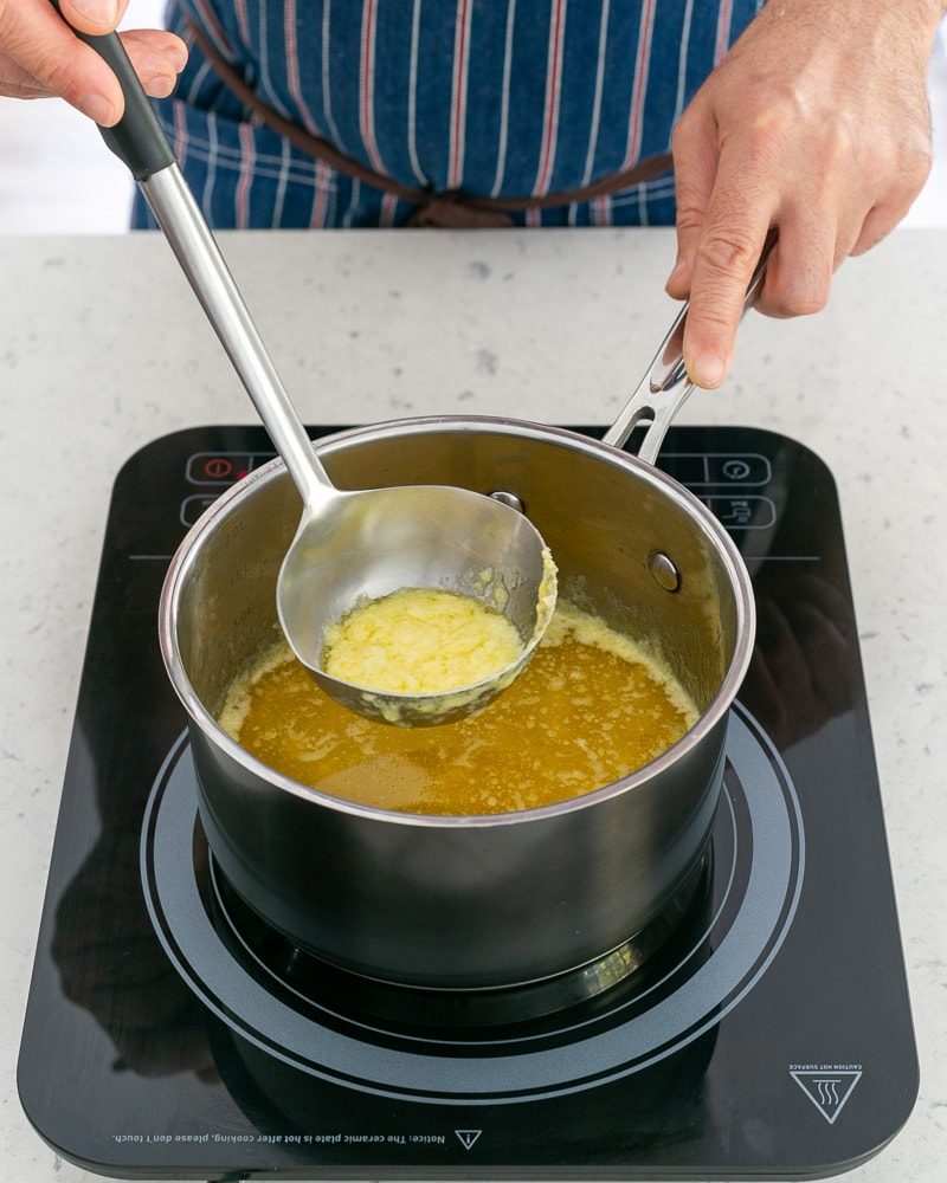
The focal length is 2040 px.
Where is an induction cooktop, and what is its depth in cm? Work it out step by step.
Pixel: (481, 1066)
Edges: (40, 960), (886, 889)
Size in pixels = sqrt((886 - 40)^2 + (960 - 889)^2) = 849 px
Actual size ≈ 25.7 cm
Distance from the camera = focal length * actual size / size in pixels = 2040 * 25.7 / 849 = 61.8 cm
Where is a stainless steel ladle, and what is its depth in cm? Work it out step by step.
Pixel: (333, 516)
Edges: (77, 33), (489, 700)
Size in pixels = sqrt((489 - 77)^2 + (700 - 33)^2) = 784 px
Actual size ≈ 26.1 cm
Distance from the camera = focal length * actual size / size in pixels = 2040 * 26.1 / 784 = 67.9 cm
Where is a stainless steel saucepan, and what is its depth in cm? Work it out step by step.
Pixel: (491, 858)
Edges: (320, 952), (764, 260)
Size in pixels = sqrt((764 - 320)^2 + (952 - 260)^2) = 822 px
Actual size ≈ 24.2 cm
Distance from the camera = focal length * actual size / size in pixels = 2040 * 24.2 / 822 = 60.1 cm
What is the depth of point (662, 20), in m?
0.854
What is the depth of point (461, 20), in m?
0.845
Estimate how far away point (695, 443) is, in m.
0.775
